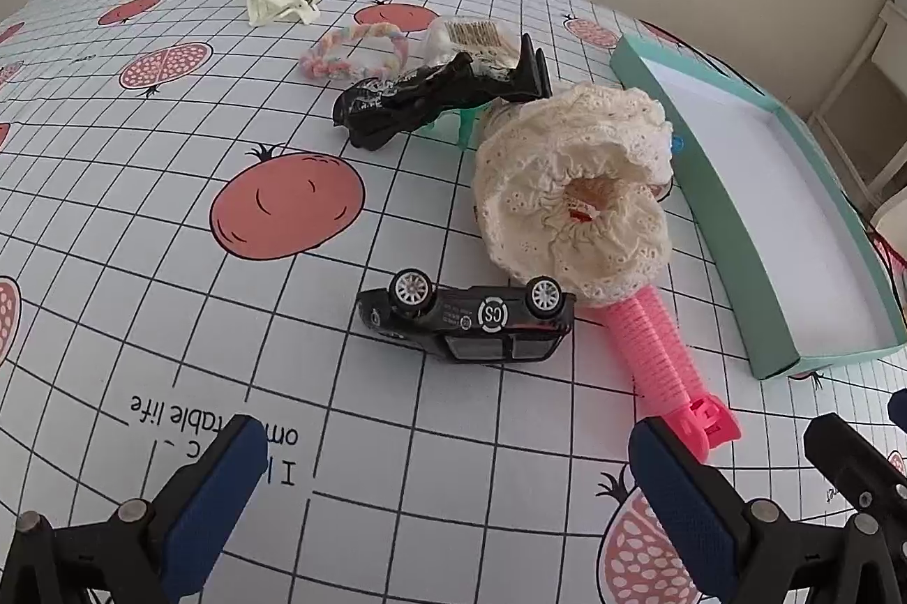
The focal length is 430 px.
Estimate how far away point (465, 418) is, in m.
0.145
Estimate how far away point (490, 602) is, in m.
0.113
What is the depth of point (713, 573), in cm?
5.8
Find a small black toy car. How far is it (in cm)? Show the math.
Pixel: (480, 322)
Edges: (358, 310), (573, 323)
Apparent size = √((573 − 358)² + (323 − 310)²) = 215 px
Physical size ≈ 7.1 cm
Distance = focal length × physical size / apparent size = 430 × 7.1 / 215 = 14.2 cm
